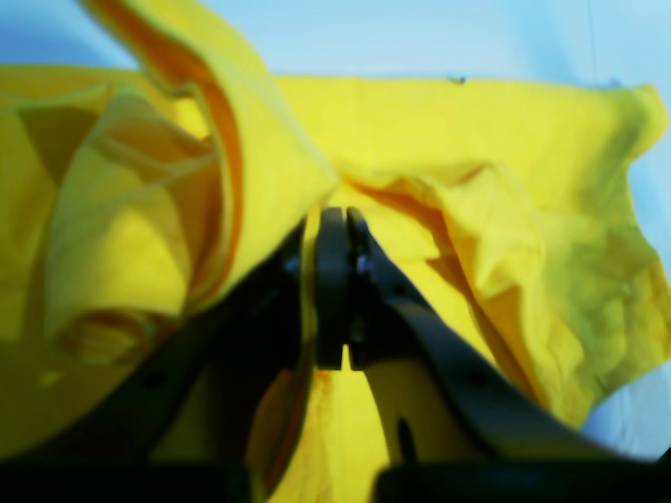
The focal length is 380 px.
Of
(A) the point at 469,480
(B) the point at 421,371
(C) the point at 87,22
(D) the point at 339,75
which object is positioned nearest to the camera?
(A) the point at 469,480

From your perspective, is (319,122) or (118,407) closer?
(118,407)

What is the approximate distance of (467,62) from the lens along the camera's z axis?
9.73 inches

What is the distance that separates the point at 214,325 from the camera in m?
0.076

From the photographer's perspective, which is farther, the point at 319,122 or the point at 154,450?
the point at 319,122

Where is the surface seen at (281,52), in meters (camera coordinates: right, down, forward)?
(-0.027, -0.098, 0.186)

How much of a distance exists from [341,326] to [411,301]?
0.024m

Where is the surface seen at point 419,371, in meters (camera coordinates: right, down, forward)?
(0.015, 0.022, 0.069)

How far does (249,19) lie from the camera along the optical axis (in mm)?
181

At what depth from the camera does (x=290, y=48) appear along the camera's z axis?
0.189 meters

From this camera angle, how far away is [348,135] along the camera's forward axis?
7.76 inches

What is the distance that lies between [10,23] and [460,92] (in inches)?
8.75

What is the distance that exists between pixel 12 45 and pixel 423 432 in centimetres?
18.3

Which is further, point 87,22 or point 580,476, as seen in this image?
point 87,22

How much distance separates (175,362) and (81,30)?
147mm

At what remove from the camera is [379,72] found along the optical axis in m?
0.213

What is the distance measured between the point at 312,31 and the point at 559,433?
203mm

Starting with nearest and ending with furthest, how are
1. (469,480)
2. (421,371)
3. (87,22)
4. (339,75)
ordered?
1. (469,480)
2. (421,371)
3. (87,22)
4. (339,75)

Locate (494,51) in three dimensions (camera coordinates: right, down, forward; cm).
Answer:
(10.7, -13.5, 26.1)

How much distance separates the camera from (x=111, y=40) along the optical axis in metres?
0.146

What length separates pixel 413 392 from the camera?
73 millimetres

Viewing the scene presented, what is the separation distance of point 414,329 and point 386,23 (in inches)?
8.18

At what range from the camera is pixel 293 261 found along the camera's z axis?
9.6 cm
